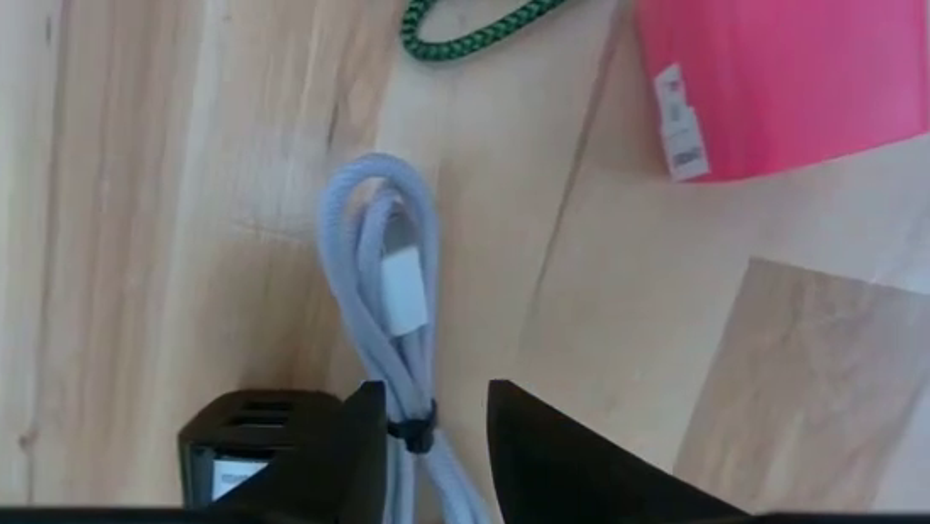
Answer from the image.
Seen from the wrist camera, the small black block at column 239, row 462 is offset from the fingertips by 4cm to the left.
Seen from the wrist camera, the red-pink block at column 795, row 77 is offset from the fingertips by 5cm to the right.
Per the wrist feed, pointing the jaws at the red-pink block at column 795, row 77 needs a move up.
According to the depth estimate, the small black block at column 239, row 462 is 11cm from the camera.
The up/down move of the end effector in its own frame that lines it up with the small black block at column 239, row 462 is 1cm down.
